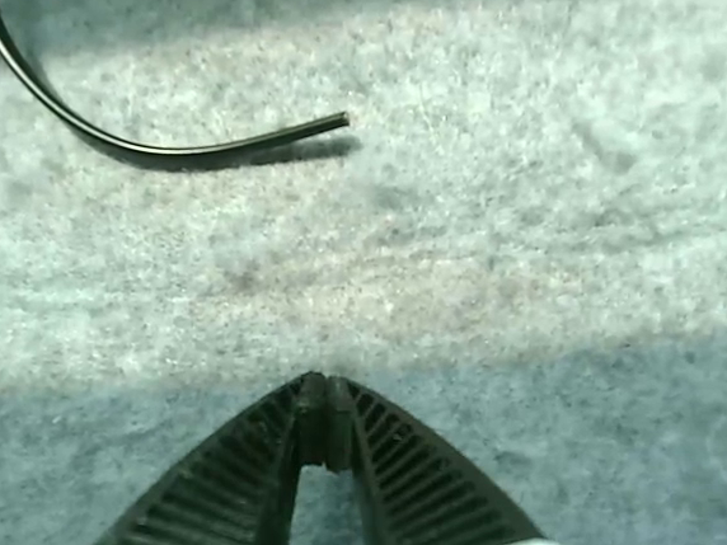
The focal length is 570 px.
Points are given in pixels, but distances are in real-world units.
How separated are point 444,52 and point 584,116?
0.125 ft

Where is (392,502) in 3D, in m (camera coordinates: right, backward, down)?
(0.005, -0.089, 0.036)

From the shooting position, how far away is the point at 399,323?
0.136 m

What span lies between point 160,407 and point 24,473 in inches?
1.42

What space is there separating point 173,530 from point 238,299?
0.067 m

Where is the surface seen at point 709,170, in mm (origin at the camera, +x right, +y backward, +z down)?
(82, -134, -24)

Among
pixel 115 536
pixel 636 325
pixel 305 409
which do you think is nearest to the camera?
pixel 115 536

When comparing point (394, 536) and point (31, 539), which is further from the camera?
point (31, 539)

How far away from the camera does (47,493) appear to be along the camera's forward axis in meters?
0.137

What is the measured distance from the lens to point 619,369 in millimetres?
129

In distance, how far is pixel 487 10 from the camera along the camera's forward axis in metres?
0.146

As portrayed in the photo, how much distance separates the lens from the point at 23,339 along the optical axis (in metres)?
0.144

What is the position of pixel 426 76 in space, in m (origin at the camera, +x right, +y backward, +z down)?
(0.016, -0.145, -0.049)

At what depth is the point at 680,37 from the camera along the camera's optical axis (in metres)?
0.140

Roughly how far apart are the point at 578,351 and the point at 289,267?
7.1 cm

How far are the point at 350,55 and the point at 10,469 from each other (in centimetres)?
13.1

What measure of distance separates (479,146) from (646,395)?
0.070 metres

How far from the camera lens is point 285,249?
0.464ft

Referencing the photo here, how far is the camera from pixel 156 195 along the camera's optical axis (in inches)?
5.78

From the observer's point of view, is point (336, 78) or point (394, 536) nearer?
point (394, 536)

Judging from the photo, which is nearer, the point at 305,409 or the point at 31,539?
the point at 305,409

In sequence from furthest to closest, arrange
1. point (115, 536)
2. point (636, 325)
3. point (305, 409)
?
point (636, 325), point (305, 409), point (115, 536)

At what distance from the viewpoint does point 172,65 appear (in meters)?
0.152
